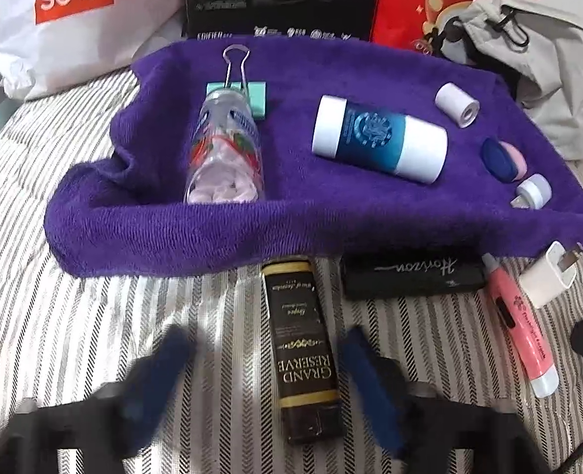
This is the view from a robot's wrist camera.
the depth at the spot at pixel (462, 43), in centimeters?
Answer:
About 26.4 centimeters from the camera.
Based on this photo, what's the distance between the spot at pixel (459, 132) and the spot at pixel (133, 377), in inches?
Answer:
approx 10.6 inches
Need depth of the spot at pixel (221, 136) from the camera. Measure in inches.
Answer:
Approximately 5.1 inches.
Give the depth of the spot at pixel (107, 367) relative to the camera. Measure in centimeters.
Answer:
I'd estimate 10.3 centimeters.
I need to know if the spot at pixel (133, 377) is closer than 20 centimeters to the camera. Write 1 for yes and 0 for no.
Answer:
1
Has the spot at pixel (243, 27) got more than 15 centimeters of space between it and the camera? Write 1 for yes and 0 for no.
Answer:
1
